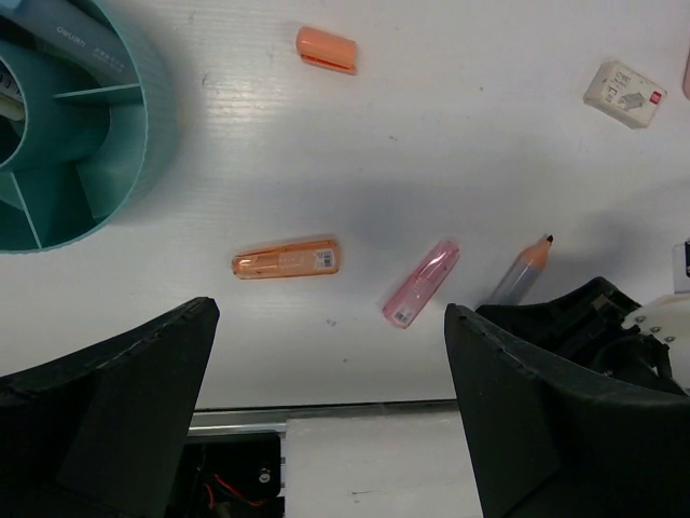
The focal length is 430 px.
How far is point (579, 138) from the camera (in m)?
0.347
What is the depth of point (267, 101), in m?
0.306
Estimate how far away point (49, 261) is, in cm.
31.8
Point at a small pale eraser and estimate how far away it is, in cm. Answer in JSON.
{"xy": [623, 94], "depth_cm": 32.6}
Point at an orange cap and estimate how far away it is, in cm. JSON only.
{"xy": [321, 49], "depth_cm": 28.4}
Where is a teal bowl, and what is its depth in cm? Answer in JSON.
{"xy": [70, 173], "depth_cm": 26.7}
